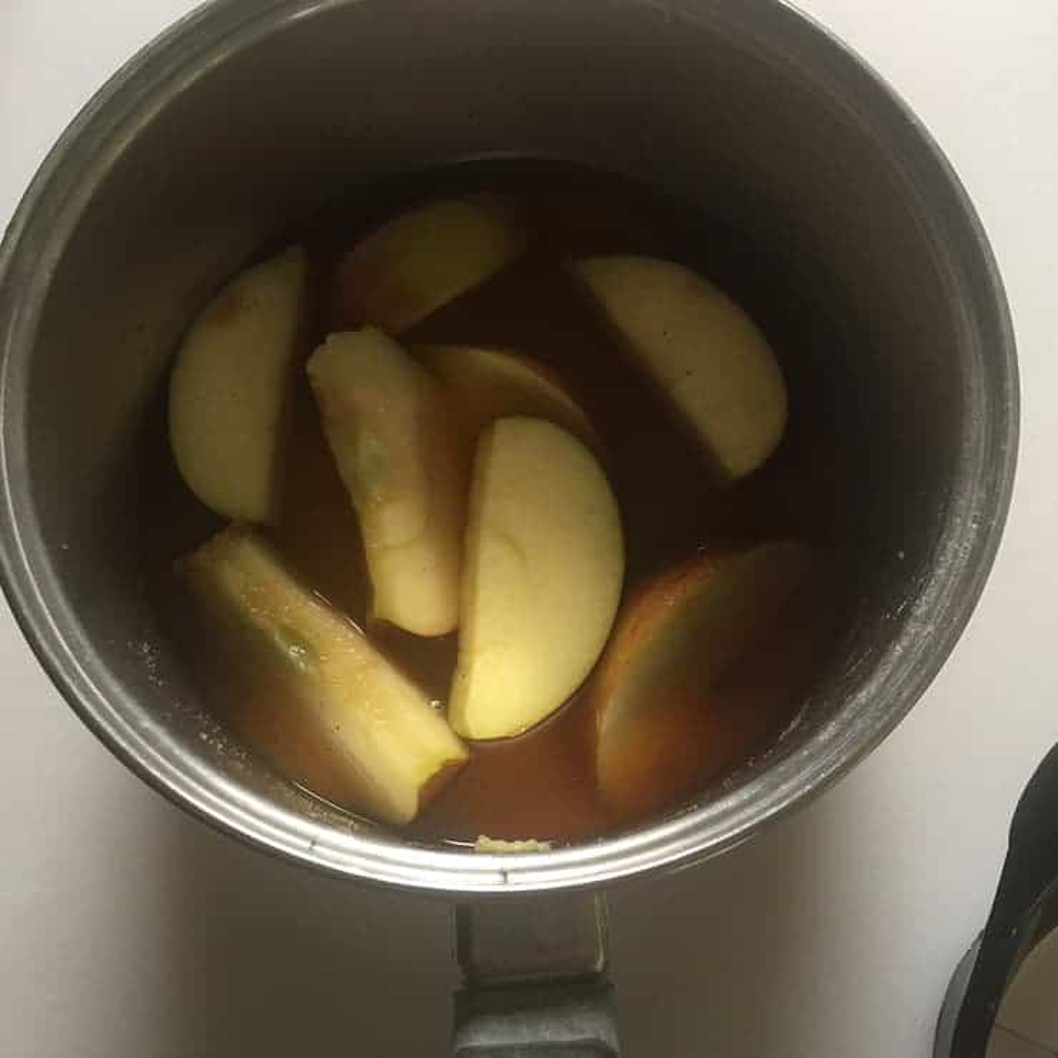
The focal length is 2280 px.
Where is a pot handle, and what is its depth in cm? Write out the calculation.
Location: (534, 980)
Edges: (531, 898), (536, 1057)
Size in the image = sqrt((536 - 531)**2 + (1057 - 898)**2) = 159 px
Actual size ~ 2.9 cm
Depth = focal length * actual size / size in the image = 2280 * 2.9 / 159 = 41.6 cm
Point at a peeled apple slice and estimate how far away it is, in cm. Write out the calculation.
Location: (532, 578)
Edges: (509, 735), (552, 423)
Size in the image = sqrt((552 - 509)**2 + (735 - 423)**2) = 315 px
Actual size ~ 6.6 cm
Depth = focal length * actual size / size in the image = 2280 * 6.6 / 315 = 47.8 cm
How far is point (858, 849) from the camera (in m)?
0.483
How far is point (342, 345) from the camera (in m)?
0.495
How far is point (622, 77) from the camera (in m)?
0.481
